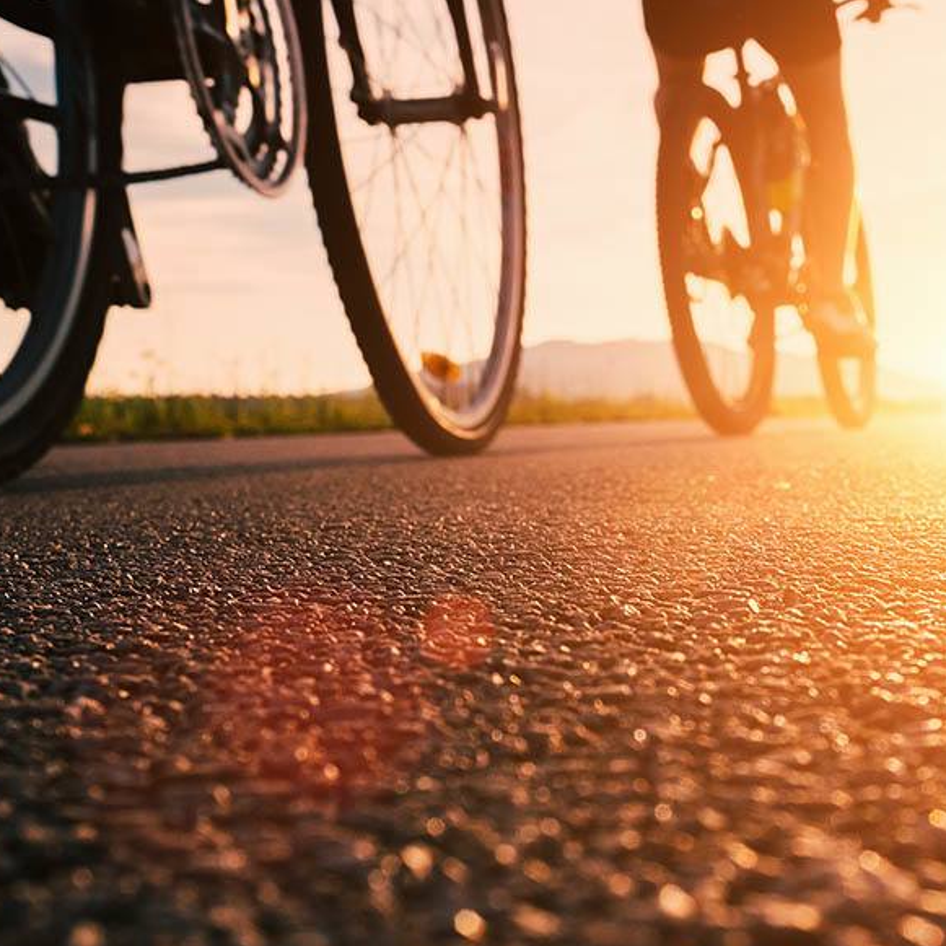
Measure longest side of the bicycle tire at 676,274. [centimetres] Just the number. 67
